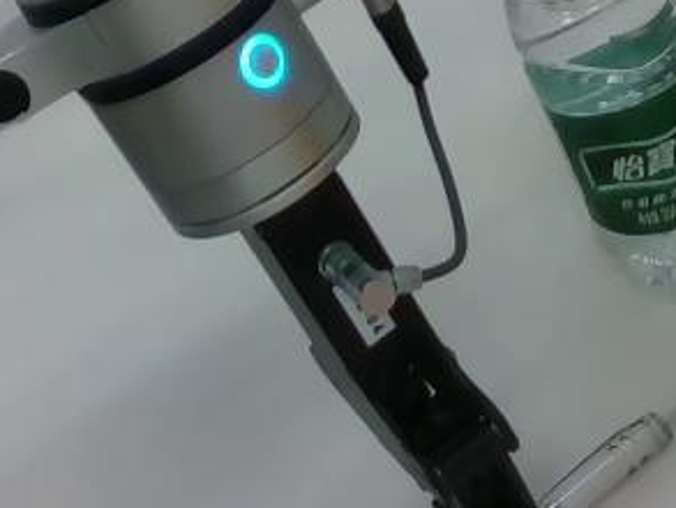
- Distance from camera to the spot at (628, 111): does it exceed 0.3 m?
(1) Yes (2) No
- 1
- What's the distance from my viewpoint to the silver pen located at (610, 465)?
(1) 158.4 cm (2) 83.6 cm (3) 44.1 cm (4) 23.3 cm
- 3
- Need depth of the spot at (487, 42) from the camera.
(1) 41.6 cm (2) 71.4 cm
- 2
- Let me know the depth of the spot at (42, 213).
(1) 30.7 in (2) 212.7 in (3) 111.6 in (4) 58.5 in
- 1
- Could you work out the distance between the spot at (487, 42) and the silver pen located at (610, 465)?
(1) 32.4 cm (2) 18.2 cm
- 1
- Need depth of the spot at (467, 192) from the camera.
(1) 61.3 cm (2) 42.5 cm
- 1
